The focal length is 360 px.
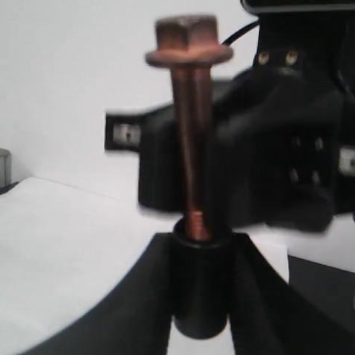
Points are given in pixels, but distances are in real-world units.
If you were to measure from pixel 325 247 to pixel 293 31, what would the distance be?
0.65m

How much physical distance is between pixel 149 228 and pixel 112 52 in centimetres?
34.4

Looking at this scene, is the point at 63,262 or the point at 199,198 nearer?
the point at 199,198

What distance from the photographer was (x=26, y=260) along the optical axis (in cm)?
58.0

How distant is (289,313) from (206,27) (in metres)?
0.06

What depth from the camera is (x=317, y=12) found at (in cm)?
16.6

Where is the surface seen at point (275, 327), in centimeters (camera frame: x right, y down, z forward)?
(1.8, 2.7, 6.7)

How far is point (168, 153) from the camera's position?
105 mm

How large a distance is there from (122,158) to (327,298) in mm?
469

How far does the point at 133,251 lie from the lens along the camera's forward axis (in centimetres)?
64.5

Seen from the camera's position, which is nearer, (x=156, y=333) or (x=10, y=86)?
(x=156, y=333)

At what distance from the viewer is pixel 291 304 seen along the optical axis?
7.6cm

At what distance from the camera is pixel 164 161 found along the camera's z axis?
10.5 centimetres

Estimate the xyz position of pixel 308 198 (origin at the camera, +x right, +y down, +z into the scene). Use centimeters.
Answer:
(4.9, 0.8, 13.5)

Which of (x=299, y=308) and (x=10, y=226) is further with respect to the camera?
(x=10, y=226)

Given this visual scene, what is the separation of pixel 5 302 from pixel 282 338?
51.4 centimetres

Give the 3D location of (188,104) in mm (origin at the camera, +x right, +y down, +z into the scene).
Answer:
(3, -17, 86)

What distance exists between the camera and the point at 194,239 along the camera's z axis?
0.340ft

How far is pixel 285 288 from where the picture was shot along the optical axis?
0.08 m

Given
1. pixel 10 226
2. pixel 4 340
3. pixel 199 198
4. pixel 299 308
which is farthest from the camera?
pixel 10 226

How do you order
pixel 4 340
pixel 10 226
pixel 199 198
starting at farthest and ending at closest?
pixel 10 226 > pixel 4 340 > pixel 199 198

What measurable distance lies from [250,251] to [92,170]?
2.349 ft

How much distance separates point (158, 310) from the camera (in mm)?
83
